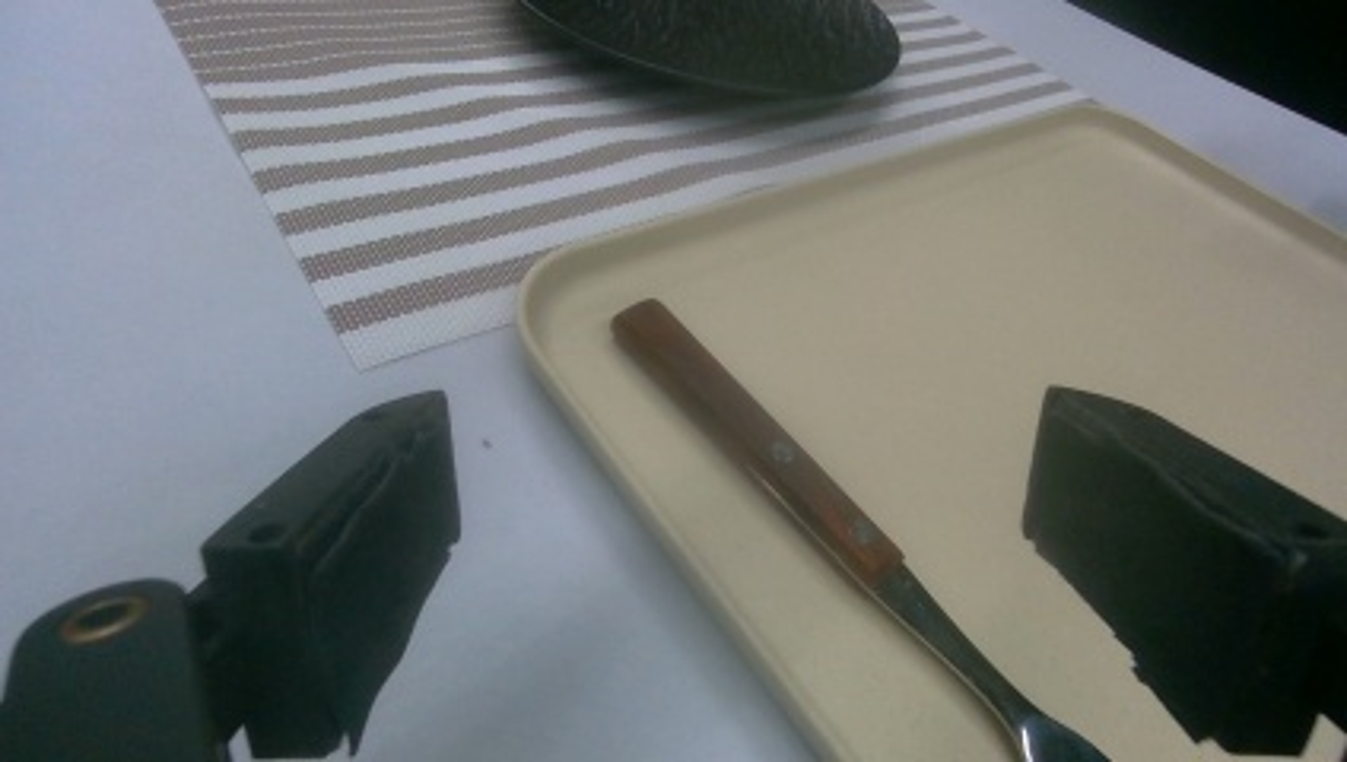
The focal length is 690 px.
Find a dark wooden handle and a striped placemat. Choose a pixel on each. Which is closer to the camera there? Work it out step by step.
Dark wooden handle: pixel (652, 334), depth ≈ 19.2 cm
Striped placemat: pixel (452, 147), depth ≈ 25.2 cm
Compare the depths: 19.2 < 25.2
Answer: dark wooden handle
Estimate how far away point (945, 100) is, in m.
0.373
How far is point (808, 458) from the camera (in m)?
0.175
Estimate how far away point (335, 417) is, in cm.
16.8
